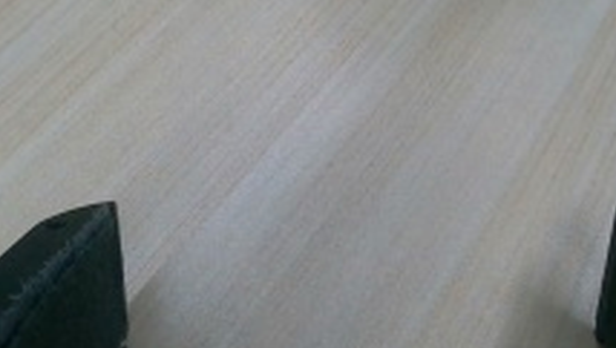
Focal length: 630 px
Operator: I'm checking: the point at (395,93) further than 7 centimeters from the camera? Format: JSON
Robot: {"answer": true}
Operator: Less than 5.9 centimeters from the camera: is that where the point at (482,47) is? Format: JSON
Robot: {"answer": false}
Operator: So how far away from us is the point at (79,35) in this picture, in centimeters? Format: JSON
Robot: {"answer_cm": 13.6}
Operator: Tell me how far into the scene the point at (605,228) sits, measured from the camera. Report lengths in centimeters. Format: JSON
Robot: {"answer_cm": 11.3}
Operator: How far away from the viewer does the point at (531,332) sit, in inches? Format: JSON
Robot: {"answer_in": 4.1}
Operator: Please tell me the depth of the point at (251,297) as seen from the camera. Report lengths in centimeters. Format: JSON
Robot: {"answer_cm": 10.6}
